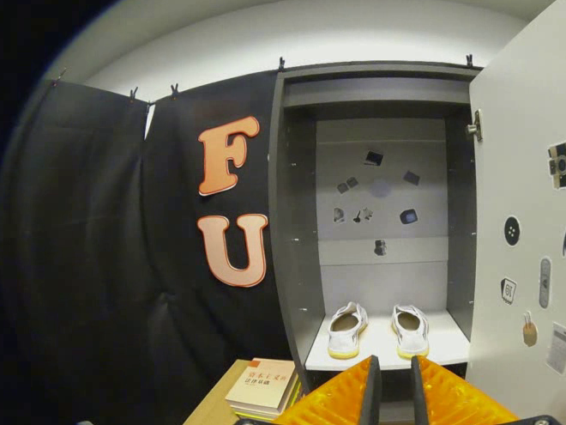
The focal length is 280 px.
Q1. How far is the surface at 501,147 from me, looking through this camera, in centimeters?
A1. 27.0

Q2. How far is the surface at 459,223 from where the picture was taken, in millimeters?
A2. 525

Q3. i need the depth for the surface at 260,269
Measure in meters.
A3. 0.982

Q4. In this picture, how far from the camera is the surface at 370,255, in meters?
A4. 0.693

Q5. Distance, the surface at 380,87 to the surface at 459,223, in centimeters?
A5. 37.6

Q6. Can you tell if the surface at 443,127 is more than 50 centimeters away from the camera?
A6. yes

